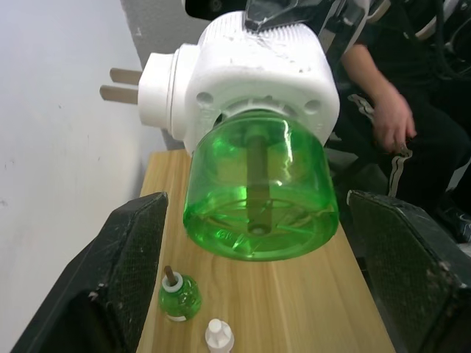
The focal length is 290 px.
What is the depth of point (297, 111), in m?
0.102
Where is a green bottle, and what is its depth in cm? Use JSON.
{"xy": [260, 204], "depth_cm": 8.6}
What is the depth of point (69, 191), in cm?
28.8
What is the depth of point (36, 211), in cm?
23.7
